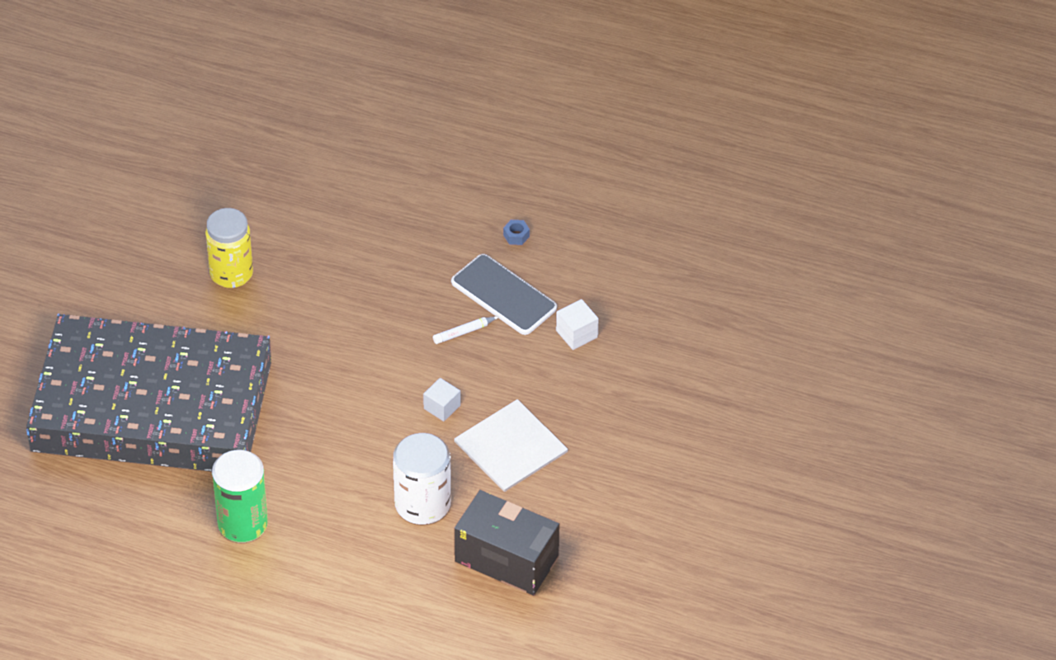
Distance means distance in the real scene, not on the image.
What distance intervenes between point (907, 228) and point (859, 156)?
5.95 inches

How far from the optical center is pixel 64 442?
15.355ft

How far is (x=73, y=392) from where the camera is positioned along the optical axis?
4701 millimetres

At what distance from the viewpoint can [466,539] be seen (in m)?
4.54

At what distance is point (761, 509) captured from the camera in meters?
4.66

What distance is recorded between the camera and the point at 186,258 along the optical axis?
4.93 m

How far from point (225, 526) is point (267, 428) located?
19.5 centimetres

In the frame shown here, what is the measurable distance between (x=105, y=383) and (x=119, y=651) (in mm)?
403

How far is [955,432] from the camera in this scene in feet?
15.55

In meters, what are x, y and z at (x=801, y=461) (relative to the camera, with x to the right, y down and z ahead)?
(0.368, 0.177, 4.706)

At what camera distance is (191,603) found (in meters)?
4.55

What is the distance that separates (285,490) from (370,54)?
0.81 meters

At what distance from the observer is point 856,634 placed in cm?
452.8

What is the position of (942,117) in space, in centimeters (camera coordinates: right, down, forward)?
(60.6, -31.0, 511.0)

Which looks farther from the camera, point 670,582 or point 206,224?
point 206,224

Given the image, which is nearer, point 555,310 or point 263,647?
point 263,647
